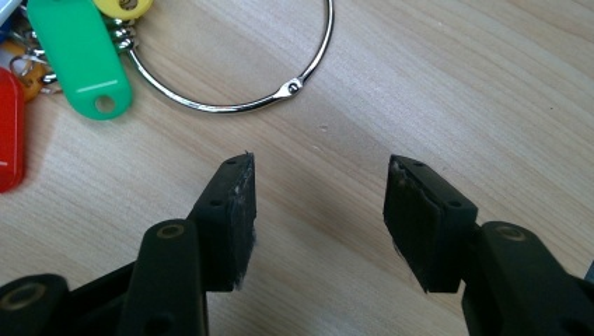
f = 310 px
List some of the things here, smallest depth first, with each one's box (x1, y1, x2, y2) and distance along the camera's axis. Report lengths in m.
1. green plastic key tag: [28, 0, 132, 120], 0.110 m
2. orange plastic key tag: [0, 41, 46, 102], 0.114 m
3. silver metal ring: [127, 0, 335, 113], 0.127 m

